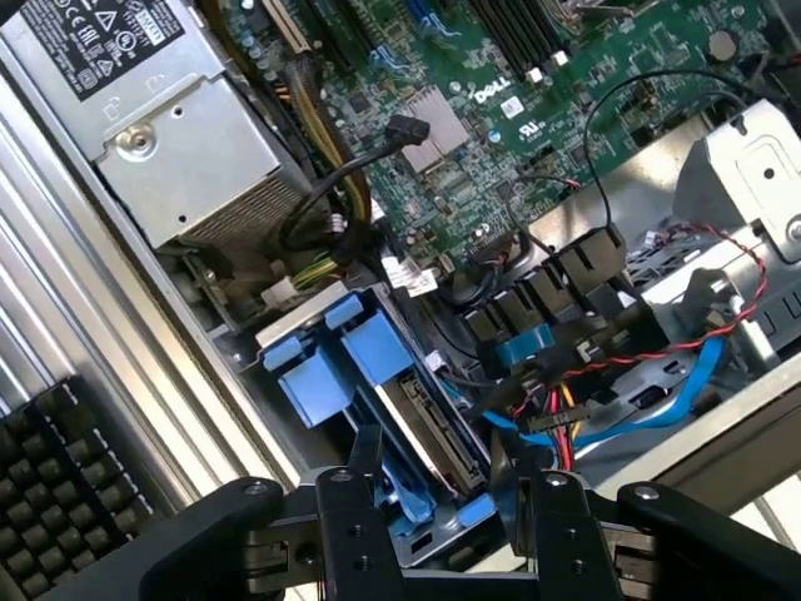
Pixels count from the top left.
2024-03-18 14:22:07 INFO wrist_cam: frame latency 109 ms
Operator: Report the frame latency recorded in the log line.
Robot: 109 ms
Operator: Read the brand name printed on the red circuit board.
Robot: The board is green; it says DELL.
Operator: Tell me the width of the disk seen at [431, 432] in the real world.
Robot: 0.016 m
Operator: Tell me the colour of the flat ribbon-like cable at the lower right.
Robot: The flat cable is blue.
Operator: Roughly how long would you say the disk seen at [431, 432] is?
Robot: 0.063 m
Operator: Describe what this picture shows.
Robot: A black gripper reaches into an open desktop computer, with a green circuit board, a metal power supply, blue plastic drive caddies and assorted cables in view, and part of a black keyboard at the left.
